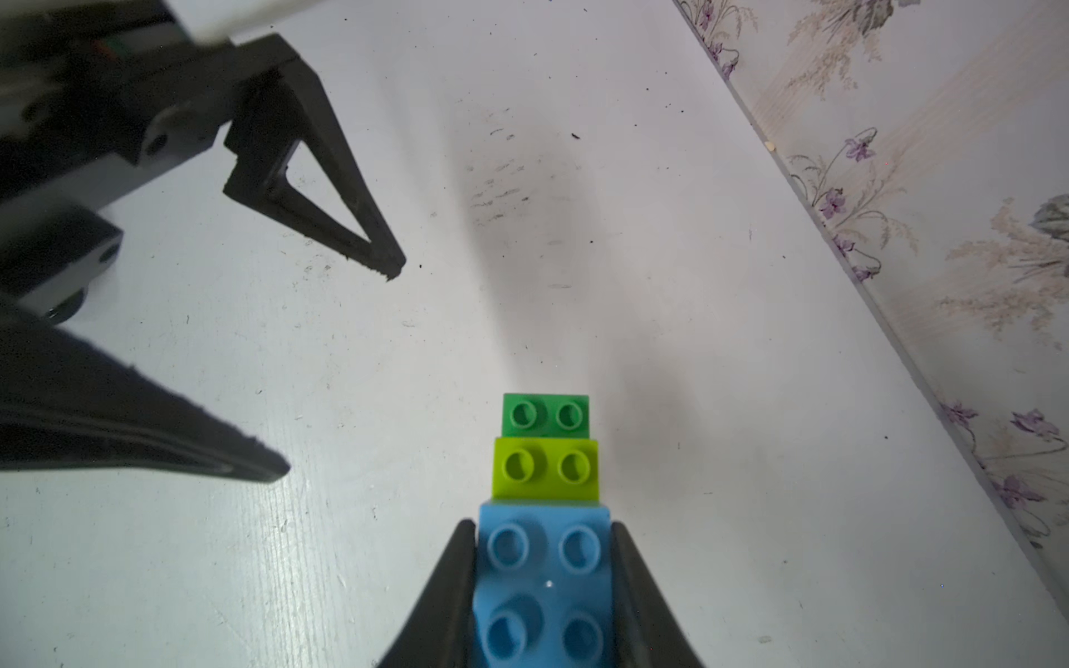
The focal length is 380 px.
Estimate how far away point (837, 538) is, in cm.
22.8
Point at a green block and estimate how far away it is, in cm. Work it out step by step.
Position in the image: (540, 467)
Endpoints: (493, 468), (597, 470)
Apparent size = sqrt((597 - 493)^2 + (470 - 468)^2) = 104 px
Real size: about 2.4 cm
Distance = focal length * real size / apparent size = 380 * 2.4 / 104 = 8.8 cm
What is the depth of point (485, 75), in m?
0.32
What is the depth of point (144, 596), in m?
0.22
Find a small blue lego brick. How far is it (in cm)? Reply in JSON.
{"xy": [543, 574], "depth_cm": 7.0}
